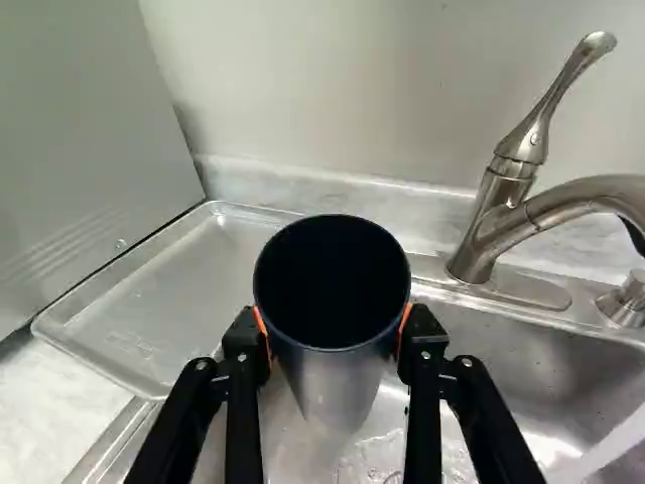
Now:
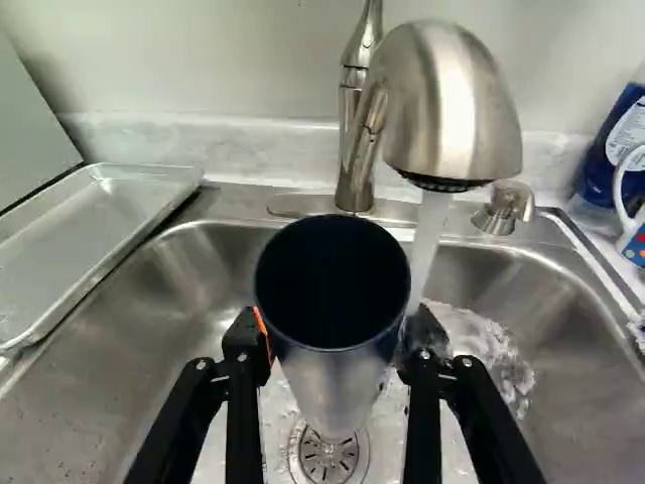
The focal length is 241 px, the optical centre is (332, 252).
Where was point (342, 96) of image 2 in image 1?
[488, 180]
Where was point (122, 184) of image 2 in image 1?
[235, 220]
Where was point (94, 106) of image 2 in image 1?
[222, 150]
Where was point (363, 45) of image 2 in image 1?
[528, 142]
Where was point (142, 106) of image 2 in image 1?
[266, 156]
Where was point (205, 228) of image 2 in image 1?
hidden
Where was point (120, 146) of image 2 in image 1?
[238, 187]
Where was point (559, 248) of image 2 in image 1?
out of view
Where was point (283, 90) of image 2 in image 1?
[403, 155]
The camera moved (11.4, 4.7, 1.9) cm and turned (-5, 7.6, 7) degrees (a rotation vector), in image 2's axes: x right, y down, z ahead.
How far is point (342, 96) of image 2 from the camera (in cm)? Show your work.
Match in image 1: (488, 180)
Lens distortion: small
With the camera's turn undone = (488, 180) rotated by (5, -7.6, -7) degrees = (440, 146)
Shift in x = 440 - 342 = 98 px
Pixels from centre = 440 - 332 = 108 px
Depth = (focal length · move right - pixels from centre · move ahead) / shift = (241 · 11.4 - 108 · 1.9) / 98 = (2747.4 - 205.2) / 98 = 2542.2 / 98 = 25.9 cm
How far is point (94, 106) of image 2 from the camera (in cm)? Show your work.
Match in image 1: (222, 150)
Lens distortion: too large to triangulate
Depth ≈ 40.7 cm
